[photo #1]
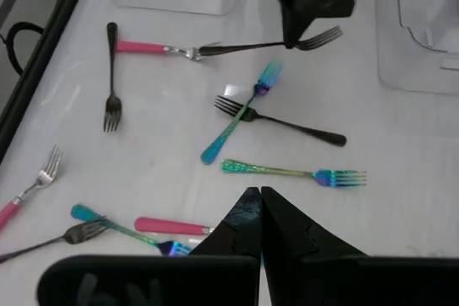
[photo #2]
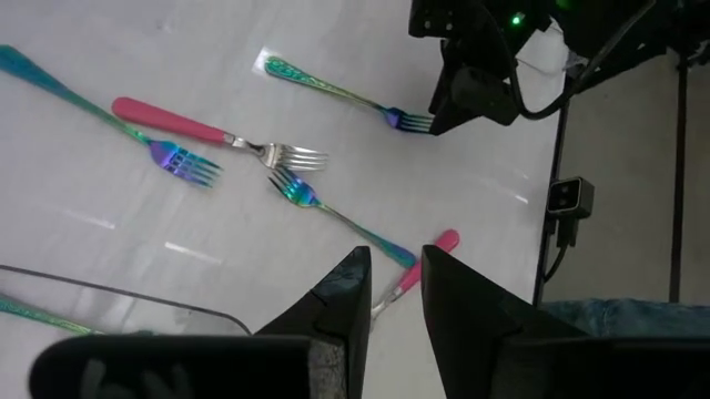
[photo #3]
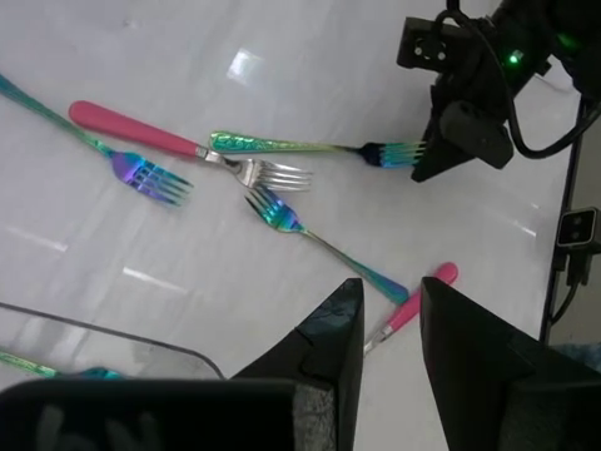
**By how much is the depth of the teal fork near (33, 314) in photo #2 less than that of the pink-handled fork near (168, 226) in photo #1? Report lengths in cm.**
11.6 cm

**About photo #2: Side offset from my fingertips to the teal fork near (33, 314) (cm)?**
left by 25.1 cm

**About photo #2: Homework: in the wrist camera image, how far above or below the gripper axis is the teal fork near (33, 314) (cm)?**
down by 11.2 cm

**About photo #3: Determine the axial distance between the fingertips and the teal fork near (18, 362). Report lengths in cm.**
12.6 cm

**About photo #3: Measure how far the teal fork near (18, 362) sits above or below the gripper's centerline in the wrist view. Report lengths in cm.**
down by 12.1 cm

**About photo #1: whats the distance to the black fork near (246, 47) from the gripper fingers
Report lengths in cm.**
42.1 cm

